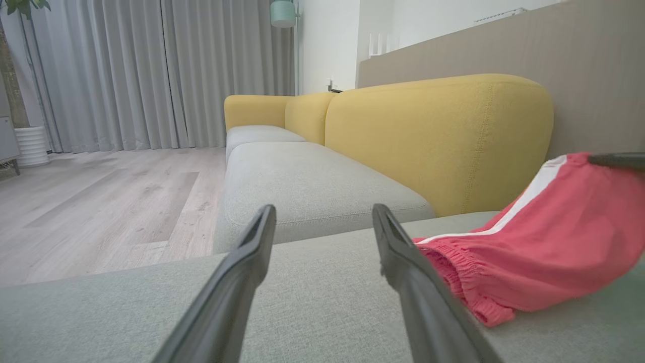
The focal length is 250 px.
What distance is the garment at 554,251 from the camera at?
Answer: Around 0.8 ft
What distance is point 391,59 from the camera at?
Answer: Around 4.6 ft
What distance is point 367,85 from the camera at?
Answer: Around 5.5 ft
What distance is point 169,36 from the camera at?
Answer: Around 9.3 ft
